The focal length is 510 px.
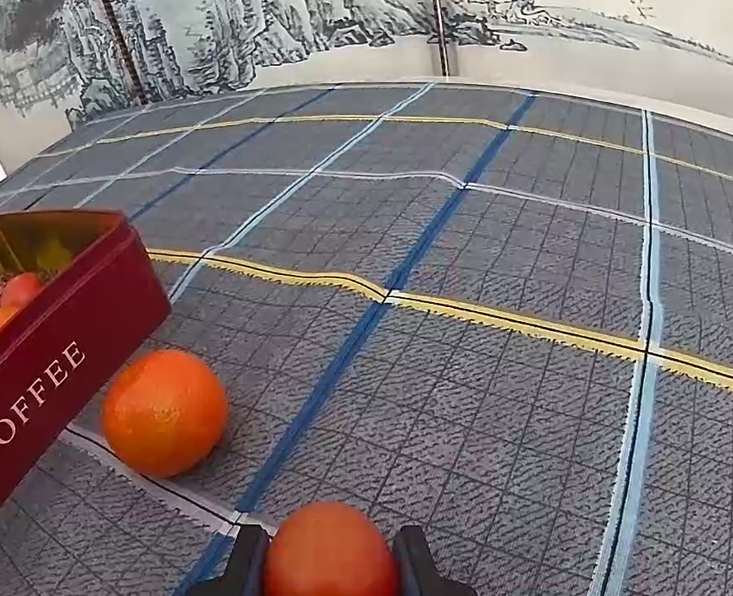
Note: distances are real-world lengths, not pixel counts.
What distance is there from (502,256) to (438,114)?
0.219 m

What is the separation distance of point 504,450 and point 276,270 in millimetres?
136

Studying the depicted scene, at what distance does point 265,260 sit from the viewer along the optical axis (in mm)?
241

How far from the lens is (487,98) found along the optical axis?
0.423 m

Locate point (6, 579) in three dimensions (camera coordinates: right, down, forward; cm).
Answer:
(-11.9, 8.6, 11.6)

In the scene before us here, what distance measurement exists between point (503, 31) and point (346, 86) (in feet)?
0.760

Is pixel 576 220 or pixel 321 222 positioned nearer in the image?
pixel 576 220

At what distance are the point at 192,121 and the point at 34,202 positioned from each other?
0.190 meters

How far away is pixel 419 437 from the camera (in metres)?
0.148

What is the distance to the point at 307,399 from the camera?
16.6 cm

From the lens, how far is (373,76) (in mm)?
664

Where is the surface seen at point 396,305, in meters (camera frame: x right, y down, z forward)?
(0.012, 0.003, 0.200)

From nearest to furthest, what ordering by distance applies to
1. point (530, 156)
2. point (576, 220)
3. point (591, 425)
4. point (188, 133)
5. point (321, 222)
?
point (591, 425) → point (576, 220) → point (321, 222) → point (530, 156) → point (188, 133)

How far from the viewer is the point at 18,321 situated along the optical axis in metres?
0.151

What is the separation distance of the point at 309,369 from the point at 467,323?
0.199 feet

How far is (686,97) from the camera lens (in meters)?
0.501

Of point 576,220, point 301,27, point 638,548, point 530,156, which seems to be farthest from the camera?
point 301,27

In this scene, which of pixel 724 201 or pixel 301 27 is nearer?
pixel 724 201

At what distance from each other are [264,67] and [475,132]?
18.40 inches

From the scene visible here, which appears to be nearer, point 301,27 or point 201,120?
point 201,120

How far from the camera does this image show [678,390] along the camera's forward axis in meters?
0.149

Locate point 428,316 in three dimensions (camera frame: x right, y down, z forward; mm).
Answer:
(23, 7, 193)

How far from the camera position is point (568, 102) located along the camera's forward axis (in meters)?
0.409
